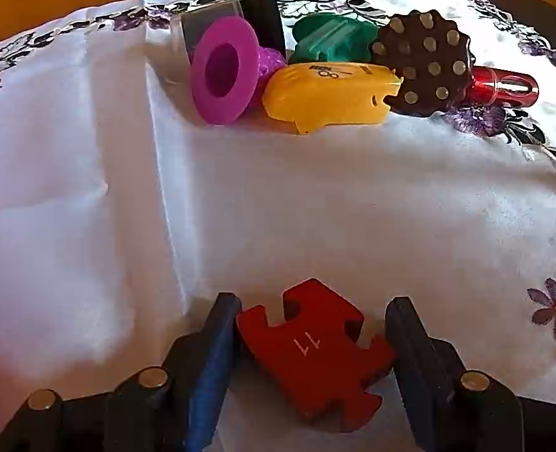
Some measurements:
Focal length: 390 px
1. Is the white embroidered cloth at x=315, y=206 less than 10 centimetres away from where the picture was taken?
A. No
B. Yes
A
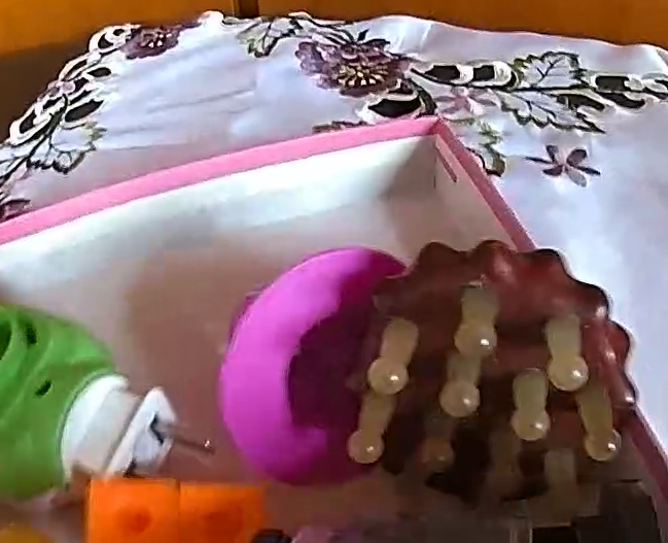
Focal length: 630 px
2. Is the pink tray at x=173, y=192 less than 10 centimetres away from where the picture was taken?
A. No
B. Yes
A
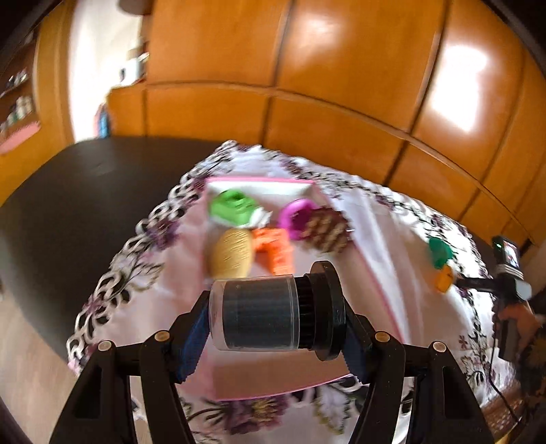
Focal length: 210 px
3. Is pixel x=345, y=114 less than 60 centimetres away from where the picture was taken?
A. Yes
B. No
A
